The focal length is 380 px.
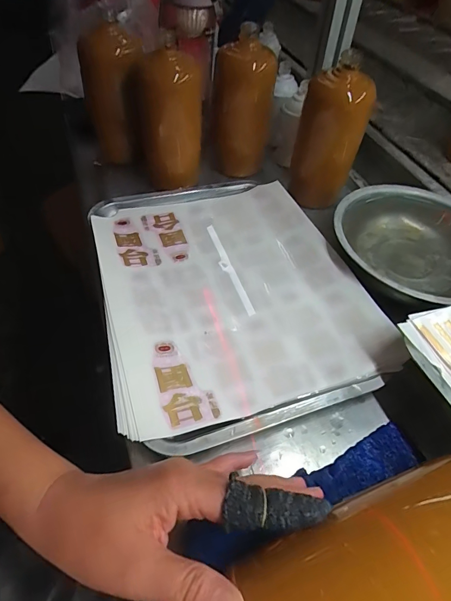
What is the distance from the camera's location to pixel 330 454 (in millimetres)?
329

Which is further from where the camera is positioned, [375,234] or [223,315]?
[375,234]

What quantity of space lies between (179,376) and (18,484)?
155 mm

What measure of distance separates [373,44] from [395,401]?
1.183 m

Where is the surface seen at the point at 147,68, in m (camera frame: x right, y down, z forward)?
(-0.106, -0.315, 0.513)

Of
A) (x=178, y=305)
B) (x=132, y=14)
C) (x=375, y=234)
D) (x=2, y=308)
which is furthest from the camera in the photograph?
(x=2, y=308)

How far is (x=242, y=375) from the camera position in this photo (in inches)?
14.40

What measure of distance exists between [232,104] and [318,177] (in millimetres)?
159

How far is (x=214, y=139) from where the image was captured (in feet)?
1.883

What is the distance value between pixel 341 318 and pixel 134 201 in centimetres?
31.0

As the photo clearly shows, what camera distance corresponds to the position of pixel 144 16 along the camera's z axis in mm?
548

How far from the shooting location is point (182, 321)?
0.395 metres

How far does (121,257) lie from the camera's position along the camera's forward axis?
0.447m

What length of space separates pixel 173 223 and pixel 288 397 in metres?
0.272

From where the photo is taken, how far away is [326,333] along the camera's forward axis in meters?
0.394

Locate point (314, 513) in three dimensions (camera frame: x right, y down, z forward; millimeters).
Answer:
(48, 116, 205)

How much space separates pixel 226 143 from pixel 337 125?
176 mm

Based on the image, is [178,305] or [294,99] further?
[294,99]

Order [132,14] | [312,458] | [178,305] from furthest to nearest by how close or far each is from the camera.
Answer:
[132,14] > [178,305] > [312,458]

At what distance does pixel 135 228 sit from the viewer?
483mm

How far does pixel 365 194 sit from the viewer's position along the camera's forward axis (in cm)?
49.6

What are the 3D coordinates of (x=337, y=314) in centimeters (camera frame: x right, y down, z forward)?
(12.0, 1.5, 40.5)
